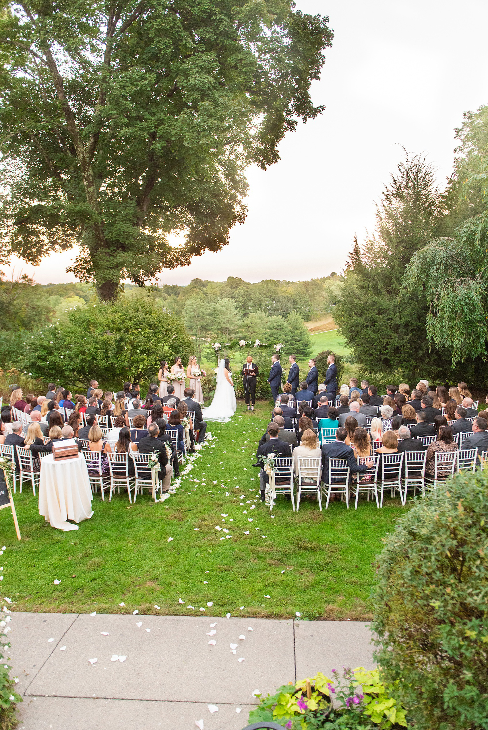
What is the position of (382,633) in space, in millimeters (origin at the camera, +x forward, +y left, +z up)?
(3025, -940, -1825)

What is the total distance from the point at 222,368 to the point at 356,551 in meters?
9.96

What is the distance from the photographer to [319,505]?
8.30 m

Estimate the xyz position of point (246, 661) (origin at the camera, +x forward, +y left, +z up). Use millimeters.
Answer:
(4531, -28, -3019)

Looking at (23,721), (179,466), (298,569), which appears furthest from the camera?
(179,466)

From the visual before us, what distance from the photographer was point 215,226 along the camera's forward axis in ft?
86.1

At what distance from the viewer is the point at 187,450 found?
1166cm

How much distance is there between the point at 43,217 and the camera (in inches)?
869

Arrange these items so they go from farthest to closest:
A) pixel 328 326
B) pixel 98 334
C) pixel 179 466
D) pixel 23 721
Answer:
pixel 328 326, pixel 98 334, pixel 179 466, pixel 23 721

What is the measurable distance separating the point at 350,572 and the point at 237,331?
96.4ft

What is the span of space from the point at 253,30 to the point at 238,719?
2219 centimetres

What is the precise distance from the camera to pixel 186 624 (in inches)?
203

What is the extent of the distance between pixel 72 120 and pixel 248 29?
869 centimetres

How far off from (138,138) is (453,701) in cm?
2154

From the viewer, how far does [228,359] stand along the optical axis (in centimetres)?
1717

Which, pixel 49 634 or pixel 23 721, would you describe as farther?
pixel 49 634

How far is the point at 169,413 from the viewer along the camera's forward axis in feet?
39.0

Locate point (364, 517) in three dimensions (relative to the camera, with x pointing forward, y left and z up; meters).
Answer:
(7.80, -2.11, -2.67)

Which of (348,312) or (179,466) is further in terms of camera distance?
(348,312)

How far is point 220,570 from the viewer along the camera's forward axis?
6.28 meters

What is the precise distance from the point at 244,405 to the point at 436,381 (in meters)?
7.58

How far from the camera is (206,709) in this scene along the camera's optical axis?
3977 millimetres
